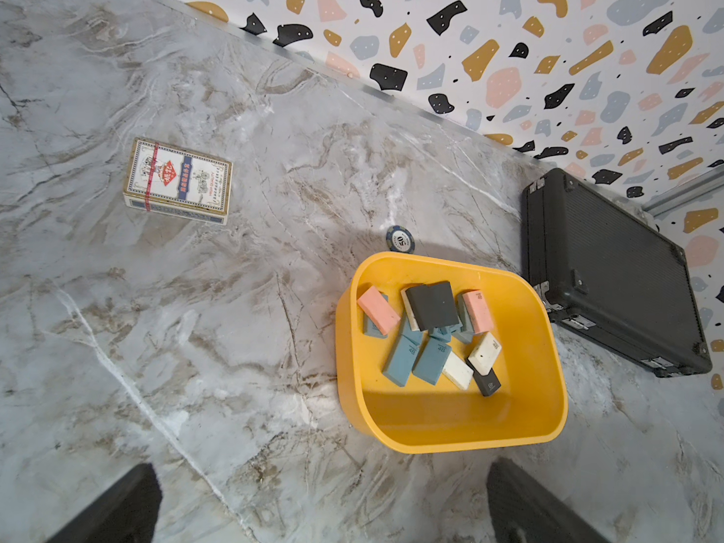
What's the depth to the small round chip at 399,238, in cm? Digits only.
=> 41.7
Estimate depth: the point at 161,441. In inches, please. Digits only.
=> 9.2
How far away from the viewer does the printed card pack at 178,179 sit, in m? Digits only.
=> 0.293
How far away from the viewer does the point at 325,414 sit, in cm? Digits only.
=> 30.1
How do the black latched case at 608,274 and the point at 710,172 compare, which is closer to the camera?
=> black latched case at 608,274
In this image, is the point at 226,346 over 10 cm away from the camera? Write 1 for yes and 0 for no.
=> 1
